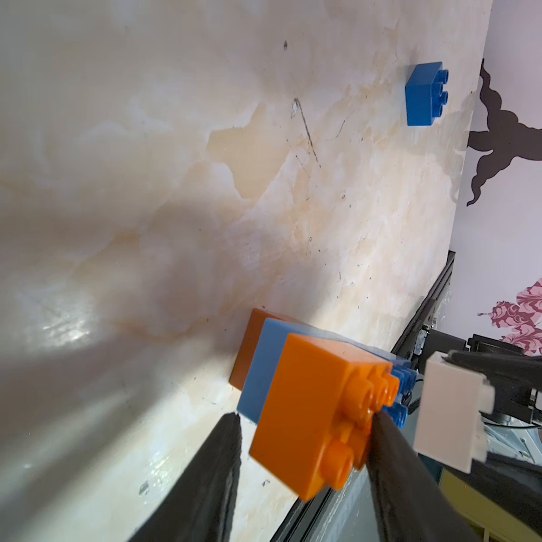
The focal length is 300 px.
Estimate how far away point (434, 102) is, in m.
0.23
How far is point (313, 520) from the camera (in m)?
0.24
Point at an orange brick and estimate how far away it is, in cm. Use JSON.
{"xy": [335, 382], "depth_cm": 7.1}
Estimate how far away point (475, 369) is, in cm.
11.8
